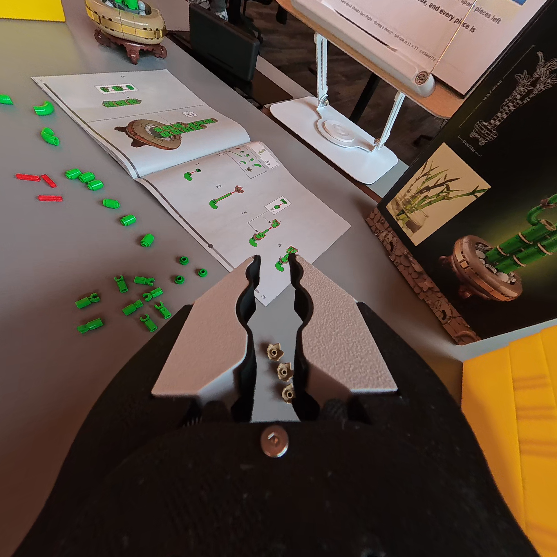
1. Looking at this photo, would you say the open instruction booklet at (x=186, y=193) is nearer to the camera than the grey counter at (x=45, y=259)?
No
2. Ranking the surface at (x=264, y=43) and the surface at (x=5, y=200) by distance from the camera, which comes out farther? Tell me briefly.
The surface at (x=264, y=43), it's more distant.
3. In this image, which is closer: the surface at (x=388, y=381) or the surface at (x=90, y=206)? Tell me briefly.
It looks like the surface at (x=388, y=381) is nearer.
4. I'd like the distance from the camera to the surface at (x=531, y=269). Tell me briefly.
Roughly 19.5 centimetres.
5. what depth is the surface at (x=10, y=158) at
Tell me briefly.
The depth is 21.6 centimetres.
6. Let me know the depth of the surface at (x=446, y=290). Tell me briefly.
Around 25.5 centimetres.
